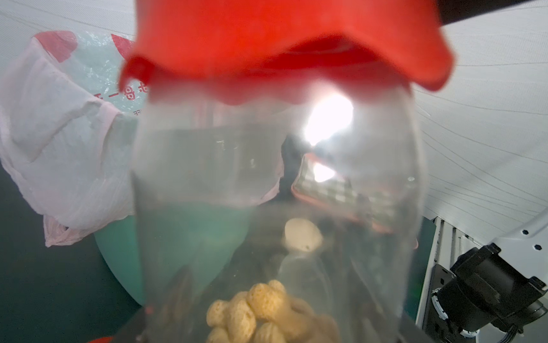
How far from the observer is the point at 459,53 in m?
0.508

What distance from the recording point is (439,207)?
63.2 centimetres

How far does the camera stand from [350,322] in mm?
96

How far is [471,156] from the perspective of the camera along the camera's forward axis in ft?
1.819

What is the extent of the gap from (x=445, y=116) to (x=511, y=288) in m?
0.393

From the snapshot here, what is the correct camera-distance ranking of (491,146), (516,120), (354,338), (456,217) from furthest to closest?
1. (456,217)
2. (491,146)
3. (516,120)
4. (354,338)

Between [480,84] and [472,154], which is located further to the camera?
[472,154]

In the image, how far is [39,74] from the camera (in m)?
0.134

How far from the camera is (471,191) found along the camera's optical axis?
1.896 feet

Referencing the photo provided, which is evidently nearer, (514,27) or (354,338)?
(354,338)

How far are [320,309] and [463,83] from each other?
2.188 ft

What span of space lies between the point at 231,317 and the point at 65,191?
0.147 metres

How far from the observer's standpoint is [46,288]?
0.255 metres

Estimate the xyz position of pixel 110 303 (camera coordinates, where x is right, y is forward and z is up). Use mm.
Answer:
(-201, 265, -150)

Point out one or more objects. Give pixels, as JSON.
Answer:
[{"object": "clear jar", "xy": [278, 191]}]

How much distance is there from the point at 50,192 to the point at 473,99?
0.747 m

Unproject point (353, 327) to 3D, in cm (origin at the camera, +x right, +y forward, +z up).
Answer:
(3.2, 9.2, -5.9)

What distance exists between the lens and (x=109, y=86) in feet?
0.737
